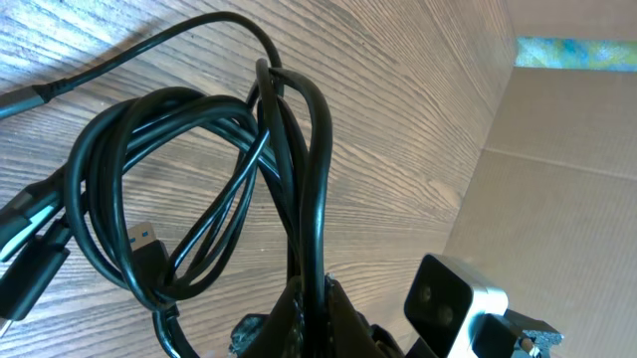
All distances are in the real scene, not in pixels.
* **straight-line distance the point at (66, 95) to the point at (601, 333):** 89 centimeters
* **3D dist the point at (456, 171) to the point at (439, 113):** 20 centimeters
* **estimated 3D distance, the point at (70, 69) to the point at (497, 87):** 80 centimeters
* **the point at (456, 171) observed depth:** 71 centimeters
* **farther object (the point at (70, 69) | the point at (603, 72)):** the point at (603, 72)
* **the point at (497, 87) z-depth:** 74 centimeters
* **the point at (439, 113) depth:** 56 centimeters
